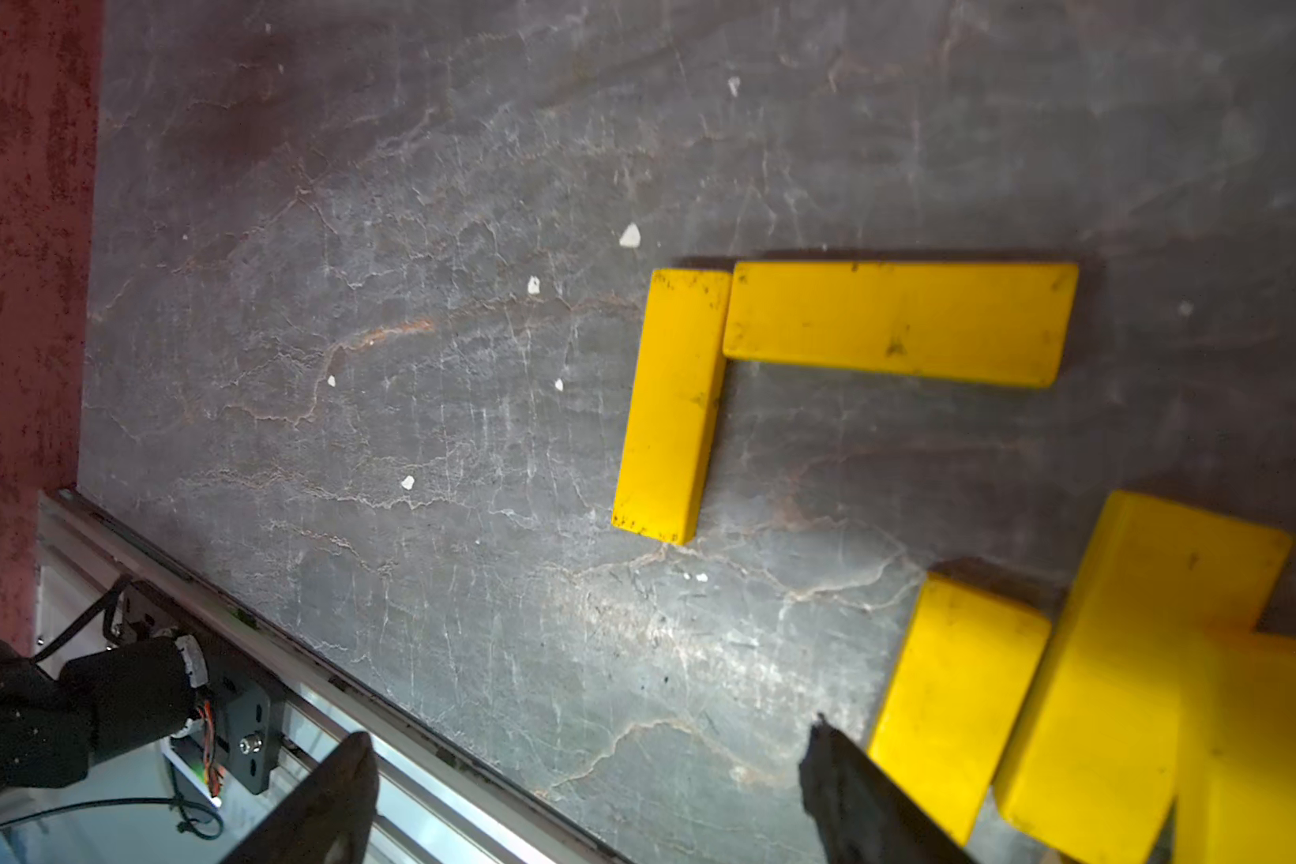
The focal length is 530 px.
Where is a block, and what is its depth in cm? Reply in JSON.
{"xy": [1178, 567], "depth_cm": 13.3}
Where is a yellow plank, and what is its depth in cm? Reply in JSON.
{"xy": [941, 321], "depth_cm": 15.4}
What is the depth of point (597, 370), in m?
0.224
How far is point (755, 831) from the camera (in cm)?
19.4
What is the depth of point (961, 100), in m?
0.162
